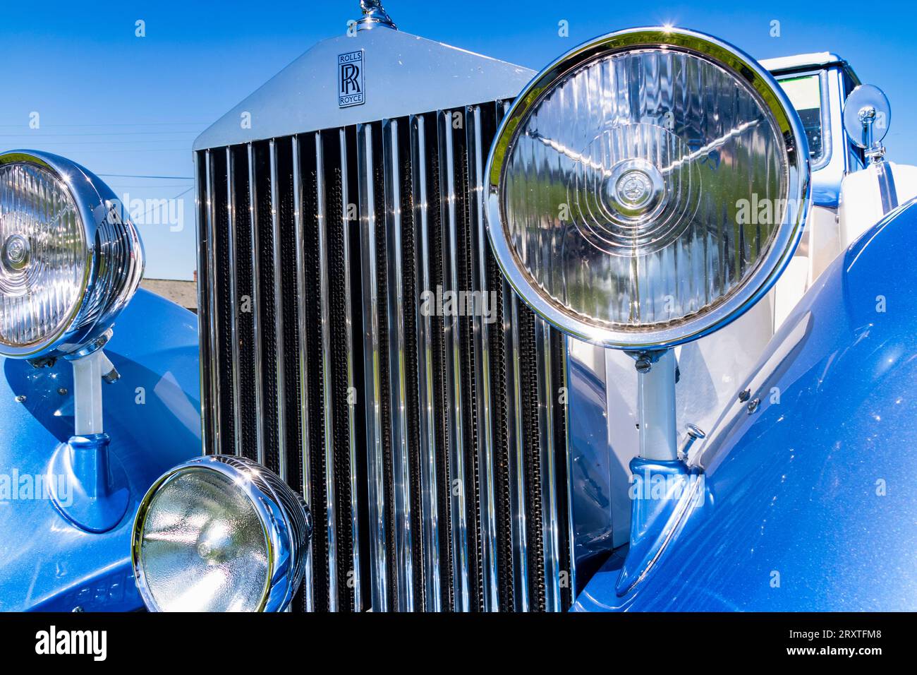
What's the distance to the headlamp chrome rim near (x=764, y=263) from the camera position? The depth is 921 mm.
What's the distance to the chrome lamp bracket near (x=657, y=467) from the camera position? The depth is 1001 mm.
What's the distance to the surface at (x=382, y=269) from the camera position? The depth is 1181 mm.
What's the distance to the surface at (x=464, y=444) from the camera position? The depth is 1153 mm.
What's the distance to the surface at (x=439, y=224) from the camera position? The depth is 1158 mm.
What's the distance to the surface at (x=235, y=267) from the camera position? The depth is 1255 mm.
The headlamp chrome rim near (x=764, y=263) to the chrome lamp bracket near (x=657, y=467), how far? Best guess: 209 mm.
